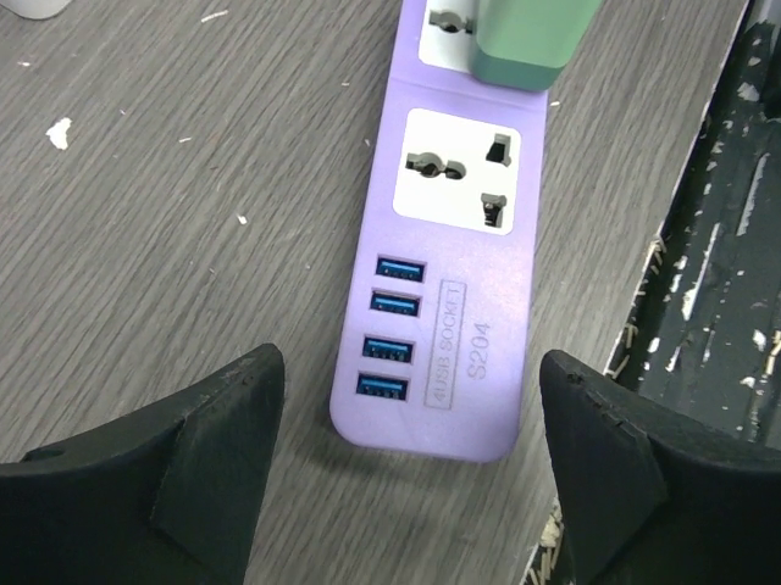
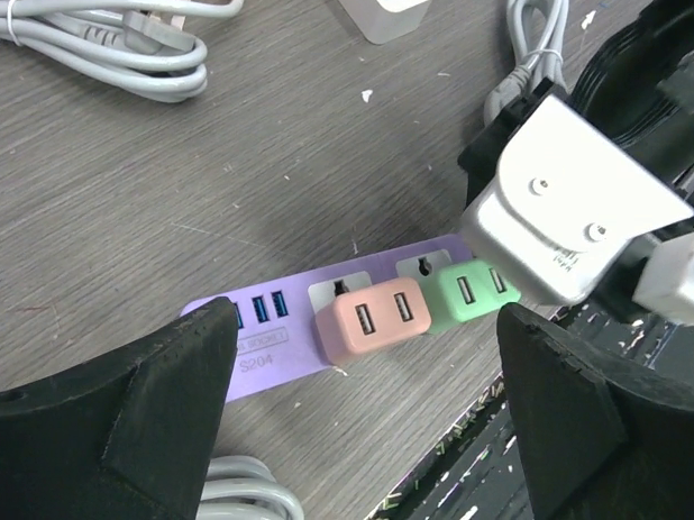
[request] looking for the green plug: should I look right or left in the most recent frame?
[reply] right
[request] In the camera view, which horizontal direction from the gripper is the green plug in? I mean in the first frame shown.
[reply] right
